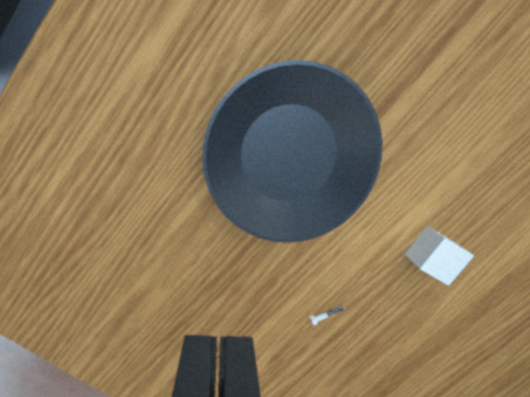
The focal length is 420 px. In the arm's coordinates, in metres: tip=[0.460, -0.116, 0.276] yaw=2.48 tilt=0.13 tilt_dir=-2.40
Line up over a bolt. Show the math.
Bolt: at (325, 315)
Going straight down, the gripper lands at: (218, 190)
Offset right in the picture ~ 0.110 m
Offset up in the picture ~ -0.127 m
Picture right, in the arm's axes = (cos(yaw), sin(yaw)) = (cos(2.48), sin(2.48)) = (-0.789, 0.614)
Picture up, in the arm's axes = (-sin(yaw), cos(yaw)) = (-0.614, -0.789)
Move = offset right * picture right + offset up * picture up = 0.110 * (-0.789, 0.614) + (-0.127) * (-0.614, -0.789) = (-0.009, 0.168) m
Goal = tip + move = (0.460, -0.116) + (-0.009, 0.168) = (0.451, 0.052) m
Length of the move = sqrt((-0.009)**2 + 0.168**2) = 0.168 m
Lined up already (within 0.02 m)? 0.168 >= 0.02, so no
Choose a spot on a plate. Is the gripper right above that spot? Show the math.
Plate: at (292, 151)
Going straight down, the gripper lands at: (218, 190)
Offset right in the picture ~ 0.062 m
Offset up in the picture ~ 0.032 m
Picture right, in the arm's axes = (cos(yaw), sin(yaw)) = (cos(2.48), sin(2.48)) = (-0.789, 0.614)
Picture up, in the arm's axes = (-sin(yaw), cos(yaw)) = (-0.614, -0.789)
Move = offset right * picture right + offset up * picture up = 0.062 * (-0.789, 0.614) + 0.032 * (-0.614, -0.789) = (-0.069, 0.013) m
Goal = tip + move = (0.460, -0.116) + (-0.069, 0.013) = (0.391, -0.103) m
Length of the move = sqrt((-0.069)**2 + 0.013**2) = 0.070 m
Lined up (within 0.02 m)? 0.070 >= 0.02, so no
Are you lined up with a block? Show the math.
Block: at (438, 255)
Going straight down, the gripper lands at: (218, 190)
Offset right in the picture ~ 0.194 m
Offset up in the picture ~ -0.049 m
Picture right, in the arm's axes = (cos(yaw), sin(yaw)) = (cos(2.48), sin(2.48)) = (-0.789, 0.614)
Picture up, in the arm's axes = (-sin(yaw), cos(yaw)) = (-0.614, -0.789)
Move = offset right * picture right + offset up * picture up = 0.194 * (-0.789, 0.614) + (-0.049) * (-0.614, -0.789) = (-0.123, 0.158) m
Goal = tip + move = (0.460, -0.116) + (-0.123, 0.158) = (0.337, 0.042) m
Length of the move = sqrt((-0.123)**2 + 0.158**2) = 0.200 m
Lined up (within 0.02 m)? 0.200 >= 0.02, so no
